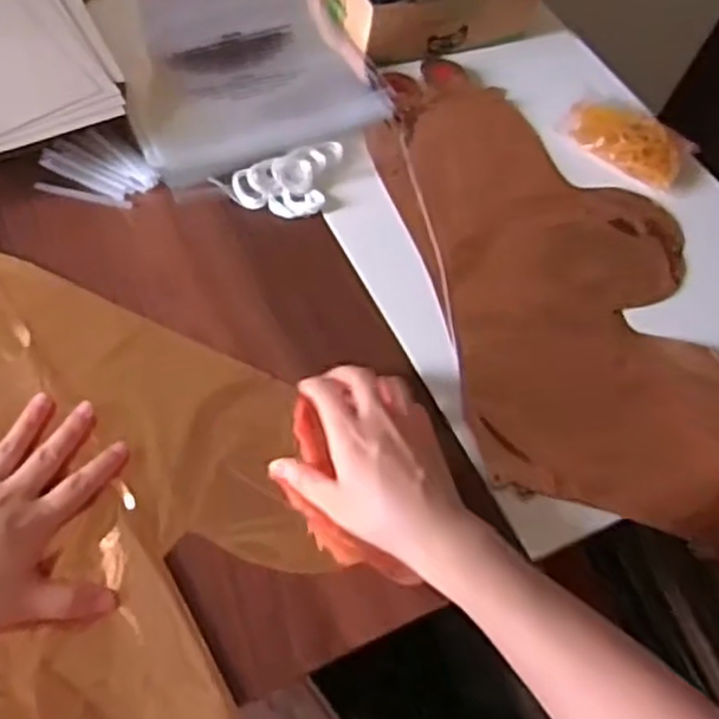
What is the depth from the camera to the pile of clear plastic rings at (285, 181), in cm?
65.8
